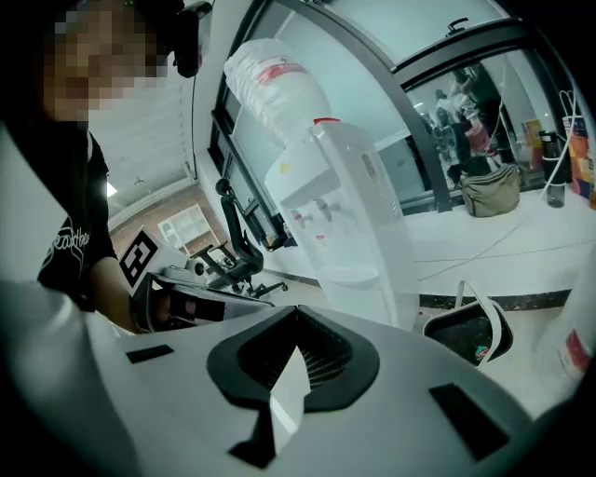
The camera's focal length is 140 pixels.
Question: Of the spot at pixel 194,197 and the dispenser located at 350,232, which sits deeper in the scene?
Answer: the spot at pixel 194,197

Question: Which is further off, the spot at pixel 201,191 or the spot at pixel 371,192?
Answer: the spot at pixel 201,191

Question: Taking depth into account, what's the distance between the dispenser located at 350,232 and the spot at pixel 181,323 (cm)?
Answer: 38 cm

Question: Is the spot at pixel 171,189 nearer to the camera than the spot at pixel 259,211, or the other way round?
Answer: the spot at pixel 259,211

Question: Tell me the distance from the camera to the spot at pixel 181,323. In cm, please.
Answer: 10 cm

Question: What is the distance between the camera and the spot at pixel 213,126 (cm)?
Answer: 180 cm

Question: Between the spot at pixel 371,192 and the spot at pixel 259,211, how far is it (cm)?
Answer: 203 cm

